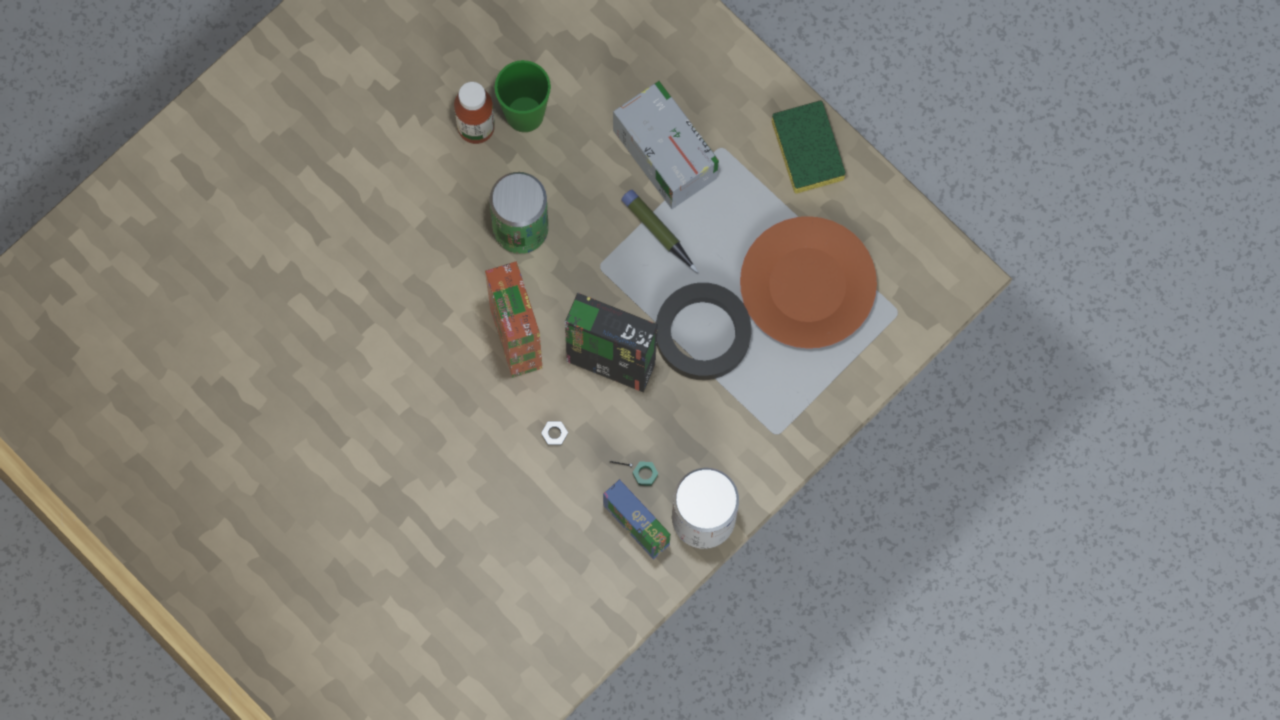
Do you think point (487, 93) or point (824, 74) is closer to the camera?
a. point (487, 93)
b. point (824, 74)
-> a.
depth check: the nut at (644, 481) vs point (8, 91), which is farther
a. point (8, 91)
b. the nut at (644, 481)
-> a.
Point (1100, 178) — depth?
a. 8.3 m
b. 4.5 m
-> b.
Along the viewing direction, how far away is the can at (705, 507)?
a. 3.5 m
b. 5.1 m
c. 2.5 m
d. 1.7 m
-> a.
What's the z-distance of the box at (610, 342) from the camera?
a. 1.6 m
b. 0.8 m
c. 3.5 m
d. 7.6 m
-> c.
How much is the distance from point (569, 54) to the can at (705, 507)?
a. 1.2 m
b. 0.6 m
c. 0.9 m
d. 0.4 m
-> b.
